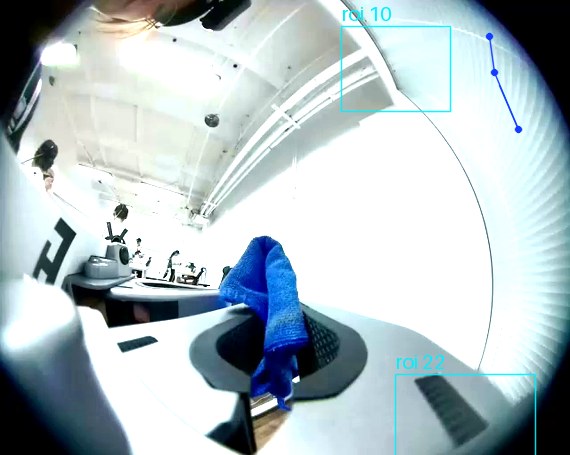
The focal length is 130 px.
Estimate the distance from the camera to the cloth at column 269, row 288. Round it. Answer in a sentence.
From the lens, the cloth at column 269, row 288 is about 0.1 m away.
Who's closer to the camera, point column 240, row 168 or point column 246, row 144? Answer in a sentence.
Of point column 240, row 168 and point column 246, row 144, nearest the camera position is point column 246, row 144.
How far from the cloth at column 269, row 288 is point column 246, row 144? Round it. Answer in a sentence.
Between point column 246, row 144 and the cloth at column 269, row 288, the distance is 1.9 m.
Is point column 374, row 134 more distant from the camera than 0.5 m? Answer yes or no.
yes
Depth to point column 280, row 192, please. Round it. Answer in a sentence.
In camera coordinates, point column 280, row 192 has a depth of 1.7 m.
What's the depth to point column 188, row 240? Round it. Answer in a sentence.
Relative to the camera, point column 188, row 240 sits at a depth of 4.5 m.
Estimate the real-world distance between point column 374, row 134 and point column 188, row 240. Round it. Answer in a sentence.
A straight line from point column 374, row 134 to point column 188, row 240 would be 5.9 m long.
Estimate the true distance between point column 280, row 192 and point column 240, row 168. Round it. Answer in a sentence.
Point column 280, row 192 and point column 240, row 168 sit about 0.8 m from each other.
